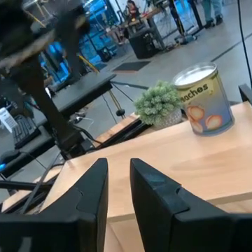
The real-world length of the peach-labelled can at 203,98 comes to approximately 11.5 cm.
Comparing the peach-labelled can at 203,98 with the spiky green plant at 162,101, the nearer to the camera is the peach-labelled can.
